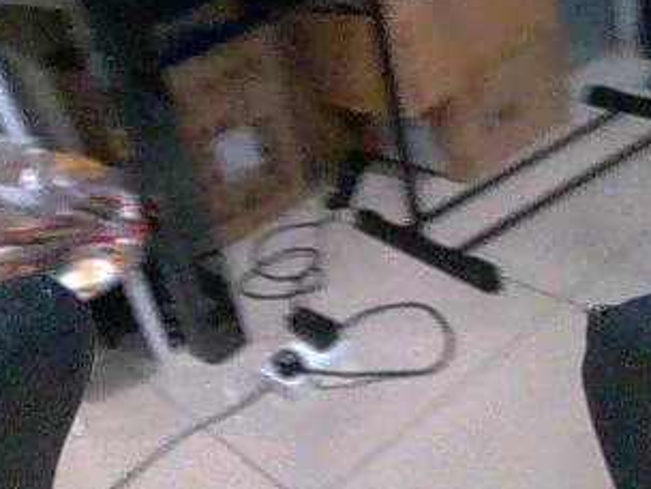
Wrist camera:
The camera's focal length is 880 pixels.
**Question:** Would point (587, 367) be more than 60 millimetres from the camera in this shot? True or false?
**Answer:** True.

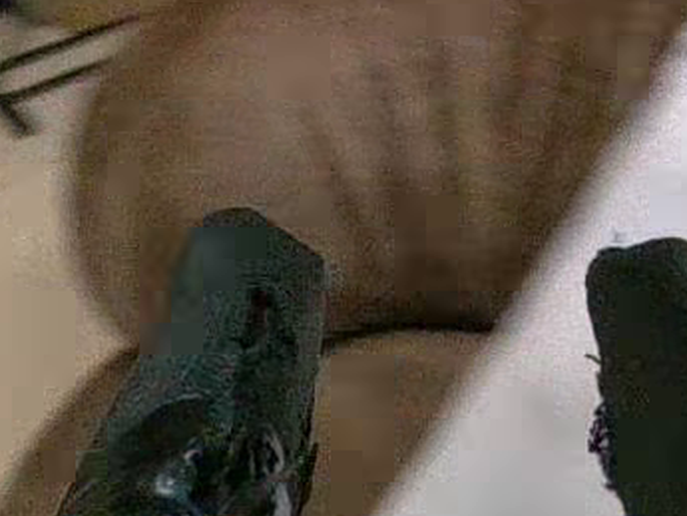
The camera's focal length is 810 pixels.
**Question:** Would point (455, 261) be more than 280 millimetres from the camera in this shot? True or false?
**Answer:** True.

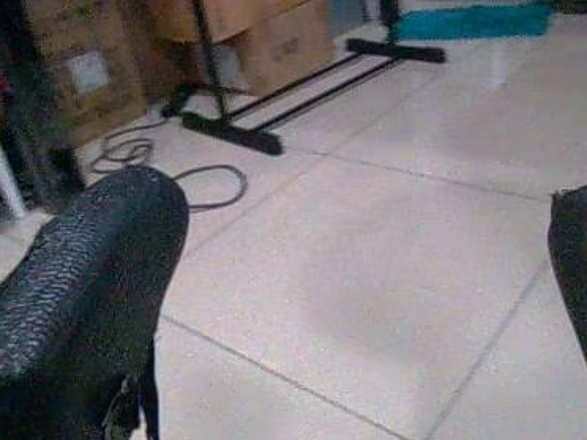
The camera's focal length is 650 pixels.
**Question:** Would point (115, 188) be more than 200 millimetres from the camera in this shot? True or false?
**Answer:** False.

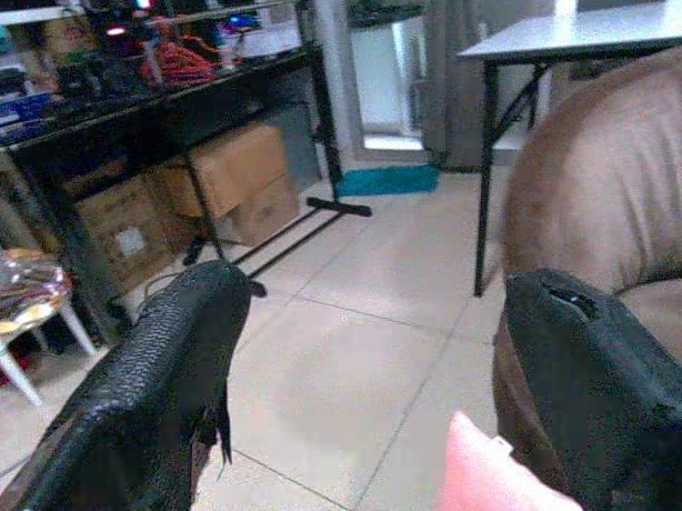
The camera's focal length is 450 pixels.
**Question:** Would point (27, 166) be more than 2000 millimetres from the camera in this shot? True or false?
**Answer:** False.

